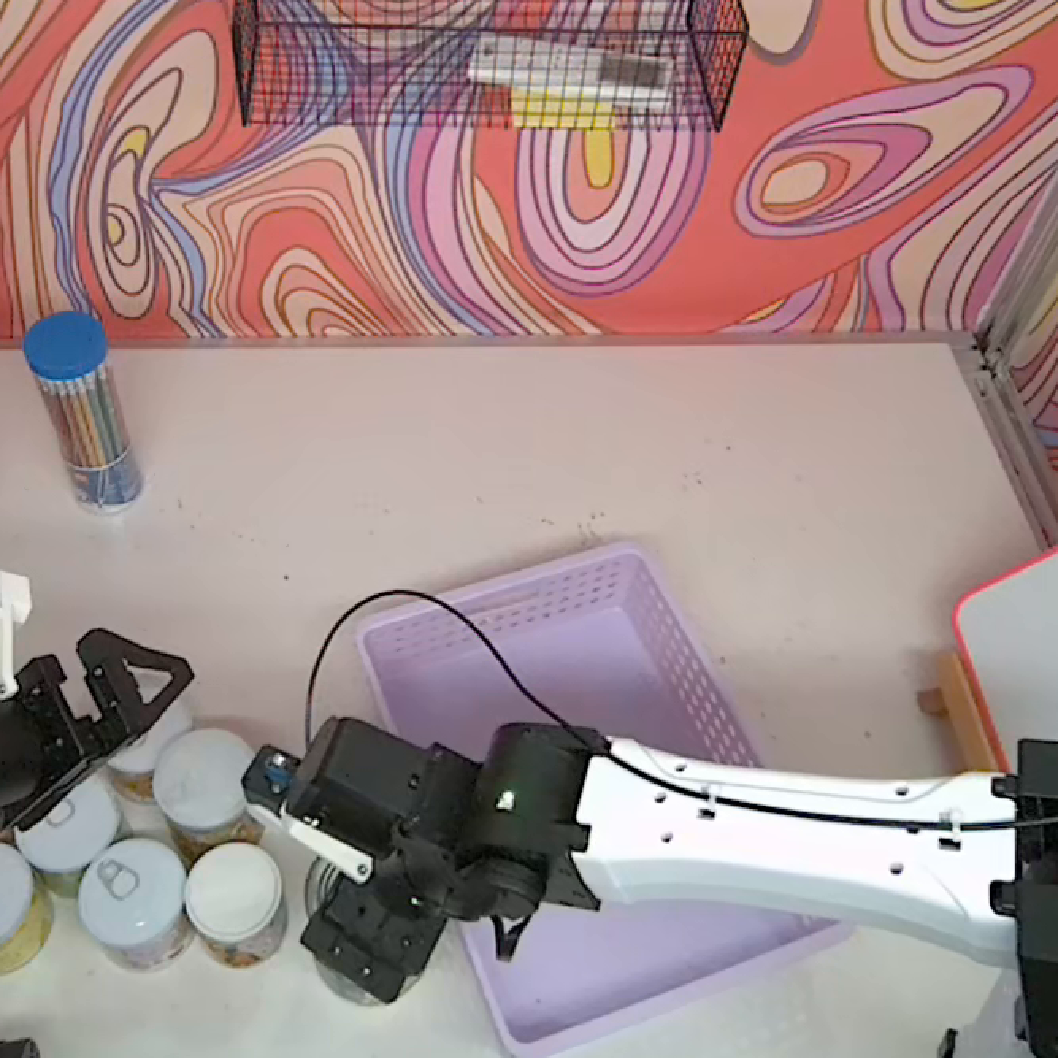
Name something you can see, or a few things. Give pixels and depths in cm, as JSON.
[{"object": "items in back basket", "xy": [554, 83], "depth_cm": 92.2}, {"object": "clear tube blue lid", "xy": [69, 351], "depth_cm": 95.0}]
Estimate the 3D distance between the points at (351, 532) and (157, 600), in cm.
21.4
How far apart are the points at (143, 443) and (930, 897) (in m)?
0.858
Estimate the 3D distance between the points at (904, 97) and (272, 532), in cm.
69.5
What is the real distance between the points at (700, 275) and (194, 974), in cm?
81.7
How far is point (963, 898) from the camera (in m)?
0.445
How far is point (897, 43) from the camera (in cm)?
102.5
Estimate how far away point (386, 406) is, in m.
1.231
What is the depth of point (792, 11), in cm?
98.8
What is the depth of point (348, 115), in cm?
106.8
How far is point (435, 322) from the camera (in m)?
1.257
